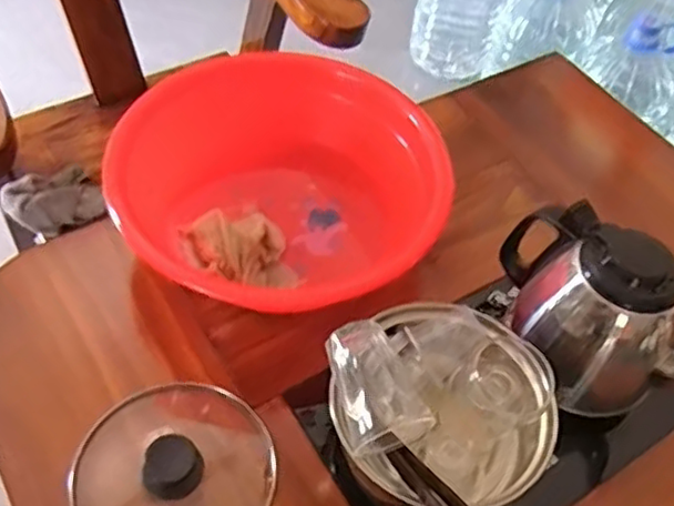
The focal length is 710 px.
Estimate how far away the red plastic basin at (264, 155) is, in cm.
66.7
